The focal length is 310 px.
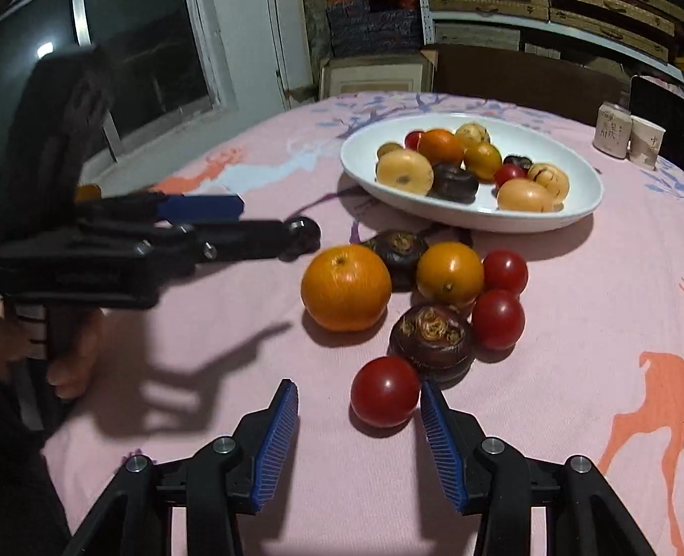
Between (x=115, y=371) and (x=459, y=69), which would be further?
(x=459, y=69)

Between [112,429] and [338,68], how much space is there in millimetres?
1742

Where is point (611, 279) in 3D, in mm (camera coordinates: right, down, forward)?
(193, -5, 161)

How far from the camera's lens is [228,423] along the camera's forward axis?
5.29 inches

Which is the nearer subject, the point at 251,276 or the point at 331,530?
the point at 331,530

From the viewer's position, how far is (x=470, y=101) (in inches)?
21.60

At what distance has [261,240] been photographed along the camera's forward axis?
0.424 ft

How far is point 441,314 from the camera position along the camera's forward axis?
141 mm

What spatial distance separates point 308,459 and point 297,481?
1.2cm

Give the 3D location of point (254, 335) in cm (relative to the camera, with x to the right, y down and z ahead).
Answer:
(-5.2, 3.3, 17.6)

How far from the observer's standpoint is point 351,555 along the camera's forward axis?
0.08m

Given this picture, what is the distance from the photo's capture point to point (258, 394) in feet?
0.48

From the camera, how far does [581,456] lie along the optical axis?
0.06 meters

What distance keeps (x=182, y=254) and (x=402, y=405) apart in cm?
10.0

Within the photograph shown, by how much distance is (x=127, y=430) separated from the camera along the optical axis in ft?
0.43

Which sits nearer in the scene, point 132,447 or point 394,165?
point 132,447

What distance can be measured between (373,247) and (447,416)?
11.7cm

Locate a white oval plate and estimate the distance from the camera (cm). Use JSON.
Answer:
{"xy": [580, 187], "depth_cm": 22.3}
